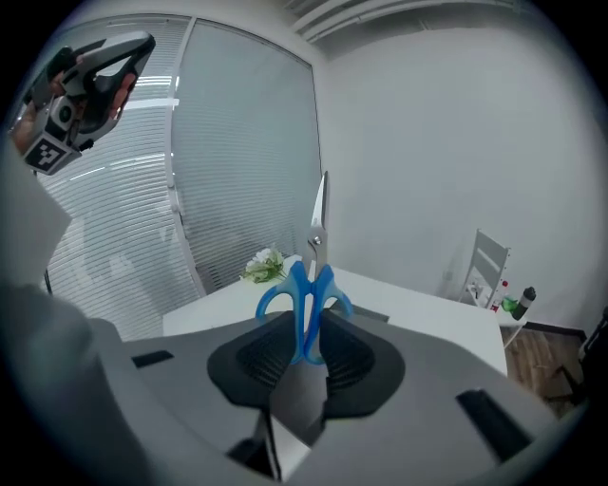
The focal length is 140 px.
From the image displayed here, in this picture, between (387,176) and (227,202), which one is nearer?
(227,202)

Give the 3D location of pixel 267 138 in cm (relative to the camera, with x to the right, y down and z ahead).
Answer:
(-23.9, -64.8, 77.1)

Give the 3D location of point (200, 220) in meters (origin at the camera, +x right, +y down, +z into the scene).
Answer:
(-0.515, -0.102, 0.612)

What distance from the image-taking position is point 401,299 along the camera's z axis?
0.343 m

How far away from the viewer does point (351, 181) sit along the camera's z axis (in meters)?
1.159

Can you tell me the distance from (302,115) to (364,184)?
2.475 feet

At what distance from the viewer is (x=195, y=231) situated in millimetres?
598

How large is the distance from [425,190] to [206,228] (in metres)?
1.411

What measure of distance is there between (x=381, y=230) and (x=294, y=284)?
1218mm

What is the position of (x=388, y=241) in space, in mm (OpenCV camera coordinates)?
(690, 1, 1108)

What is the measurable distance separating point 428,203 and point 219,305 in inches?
52.55

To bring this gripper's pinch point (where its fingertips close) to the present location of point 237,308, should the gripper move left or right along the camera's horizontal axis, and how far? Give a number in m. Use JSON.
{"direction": "left", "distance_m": 0.192}

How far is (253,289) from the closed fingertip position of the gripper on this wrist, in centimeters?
40.1

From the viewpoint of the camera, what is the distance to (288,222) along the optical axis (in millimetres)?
1038

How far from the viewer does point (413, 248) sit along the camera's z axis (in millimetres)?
991

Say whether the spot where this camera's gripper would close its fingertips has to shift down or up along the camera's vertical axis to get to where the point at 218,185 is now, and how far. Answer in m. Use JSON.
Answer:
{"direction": "up", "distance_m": 0.337}

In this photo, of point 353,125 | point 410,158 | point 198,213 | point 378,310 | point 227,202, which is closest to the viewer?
point 378,310

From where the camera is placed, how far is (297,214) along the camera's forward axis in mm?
1093

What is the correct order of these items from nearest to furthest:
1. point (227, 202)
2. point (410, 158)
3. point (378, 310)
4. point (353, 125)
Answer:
point (378, 310) < point (227, 202) < point (410, 158) < point (353, 125)

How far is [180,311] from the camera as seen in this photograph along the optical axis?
1.125 feet

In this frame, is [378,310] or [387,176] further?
[387,176]

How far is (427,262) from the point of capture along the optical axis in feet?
3.109

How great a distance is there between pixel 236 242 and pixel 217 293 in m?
0.389

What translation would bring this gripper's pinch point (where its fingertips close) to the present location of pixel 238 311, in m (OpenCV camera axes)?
(-0.182, 0.147, 0.256)

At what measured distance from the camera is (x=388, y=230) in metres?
1.091

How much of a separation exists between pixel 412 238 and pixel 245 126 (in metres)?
1.380
